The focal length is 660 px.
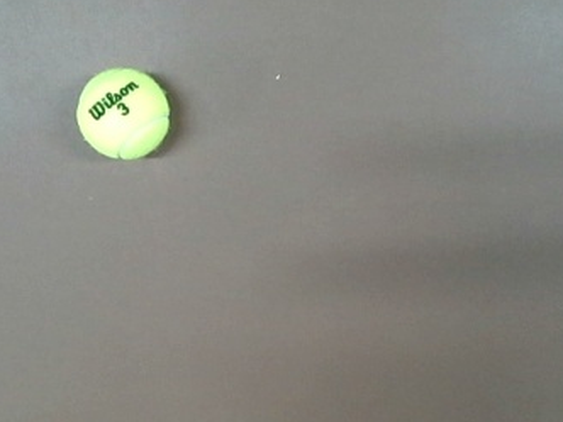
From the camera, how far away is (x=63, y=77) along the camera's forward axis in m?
0.529

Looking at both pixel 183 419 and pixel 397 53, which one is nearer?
pixel 397 53

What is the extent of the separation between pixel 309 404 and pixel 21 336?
0.262 m

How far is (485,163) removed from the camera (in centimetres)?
55.5

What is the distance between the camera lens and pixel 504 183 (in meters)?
0.558

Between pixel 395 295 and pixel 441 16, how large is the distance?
0.767 feet

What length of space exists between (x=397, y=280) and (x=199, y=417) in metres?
0.216

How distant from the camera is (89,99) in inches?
18.94

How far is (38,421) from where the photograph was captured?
57.7 centimetres

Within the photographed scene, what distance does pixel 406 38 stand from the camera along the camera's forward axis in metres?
0.535

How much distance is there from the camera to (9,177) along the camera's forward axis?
540mm

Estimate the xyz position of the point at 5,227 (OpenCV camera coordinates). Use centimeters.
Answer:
(-23.2, 1.4, 54.7)

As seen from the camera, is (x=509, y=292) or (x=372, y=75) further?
(x=509, y=292)

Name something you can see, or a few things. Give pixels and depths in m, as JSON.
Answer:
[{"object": "ball", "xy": [122, 114], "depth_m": 0.474}]

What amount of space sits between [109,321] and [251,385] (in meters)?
0.138

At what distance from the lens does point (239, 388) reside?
1.902 feet

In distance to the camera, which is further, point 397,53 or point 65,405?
point 65,405

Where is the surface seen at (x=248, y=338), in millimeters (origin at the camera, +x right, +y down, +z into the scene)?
(-29, 112, 572)
